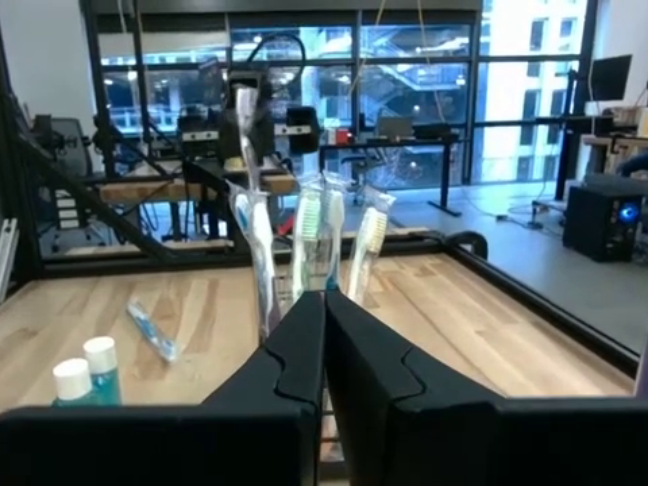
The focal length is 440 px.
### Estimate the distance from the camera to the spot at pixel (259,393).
The photo places the spot at pixel (259,393) at a depth of 6.0cm.

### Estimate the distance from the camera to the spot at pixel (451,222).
The photo places the spot at pixel (451,222) at a depth of 382.8cm.

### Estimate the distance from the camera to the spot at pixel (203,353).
The photo places the spot at pixel (203,353) at a depth of 48.1cm.

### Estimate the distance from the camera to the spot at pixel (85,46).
The photo places the spot at pixel (85,46) at a depth of 324.7cm.

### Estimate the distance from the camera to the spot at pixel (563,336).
The photo places the spot at pixel (563,336) at a depth of 51.7cm.

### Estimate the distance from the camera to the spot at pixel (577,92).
The photo places the spot at pixel (577,92) at a depth of 429.7cm.

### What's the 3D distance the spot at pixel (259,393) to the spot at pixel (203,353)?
Straight-line distance, the spot at pixel (259,393) to the spot at pixel (203,353): 45.1cm.

